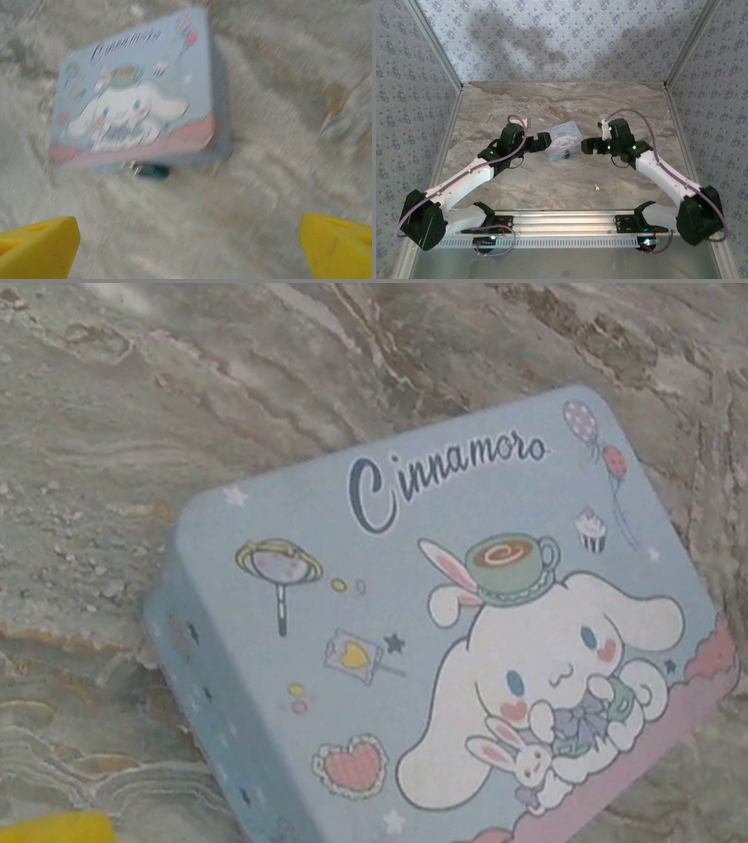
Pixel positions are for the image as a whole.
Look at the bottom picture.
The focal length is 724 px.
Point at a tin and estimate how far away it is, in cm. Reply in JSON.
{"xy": [434, 656], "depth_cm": 20.1}
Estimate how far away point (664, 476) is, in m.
0.404
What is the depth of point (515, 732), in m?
0.208
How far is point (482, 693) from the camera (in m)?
0.206
